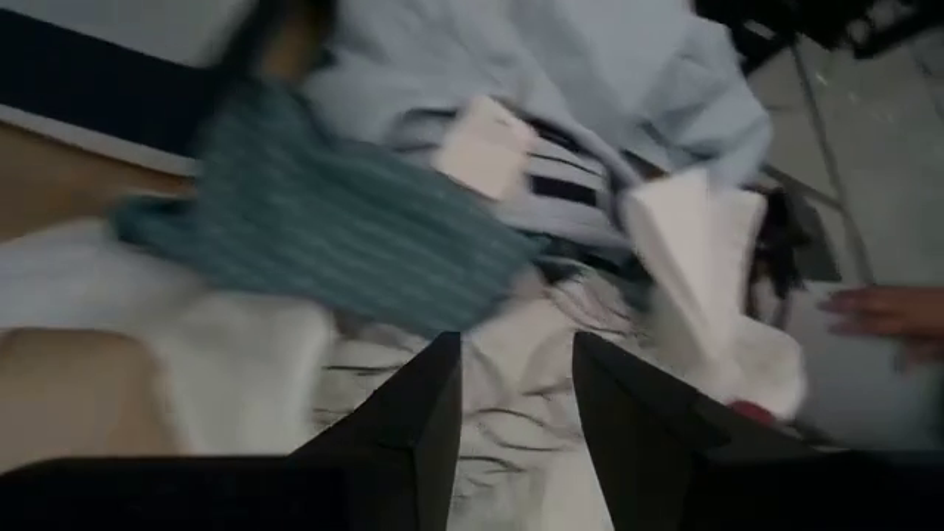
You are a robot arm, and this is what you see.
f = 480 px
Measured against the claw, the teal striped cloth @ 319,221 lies left.
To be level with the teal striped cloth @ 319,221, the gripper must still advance 7 centimetres.
